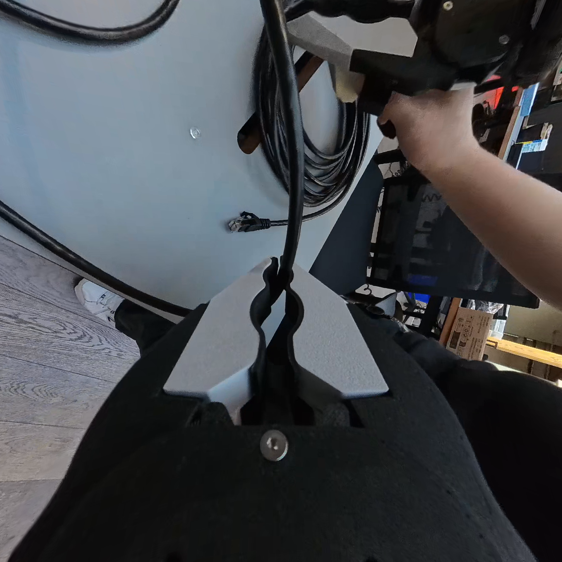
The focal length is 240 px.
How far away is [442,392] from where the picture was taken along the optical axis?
0.228 meters

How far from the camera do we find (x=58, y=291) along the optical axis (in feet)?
2.283

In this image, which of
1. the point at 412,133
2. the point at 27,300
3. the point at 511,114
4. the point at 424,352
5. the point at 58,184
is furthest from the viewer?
the point at 511,114

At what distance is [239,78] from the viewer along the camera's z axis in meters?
0.191

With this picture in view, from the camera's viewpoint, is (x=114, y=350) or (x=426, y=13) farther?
(x=114, y=350)

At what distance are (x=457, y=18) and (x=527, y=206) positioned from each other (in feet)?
0.547

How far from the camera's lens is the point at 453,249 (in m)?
0.892

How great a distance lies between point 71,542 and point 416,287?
109.6cm

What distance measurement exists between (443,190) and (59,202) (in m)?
0.320

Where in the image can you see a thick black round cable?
[286, 121]

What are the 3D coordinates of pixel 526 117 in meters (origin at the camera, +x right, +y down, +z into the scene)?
(4.594, -3.055, 4.413)

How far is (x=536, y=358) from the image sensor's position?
4.539 m

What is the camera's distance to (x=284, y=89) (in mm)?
70

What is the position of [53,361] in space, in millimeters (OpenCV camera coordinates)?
(-694, 247, 719)

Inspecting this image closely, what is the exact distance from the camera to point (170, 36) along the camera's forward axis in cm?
15.1

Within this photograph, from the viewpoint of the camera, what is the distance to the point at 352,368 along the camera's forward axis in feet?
0.230

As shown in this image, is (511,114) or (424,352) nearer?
(424,352)

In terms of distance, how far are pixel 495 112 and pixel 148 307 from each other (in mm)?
2818
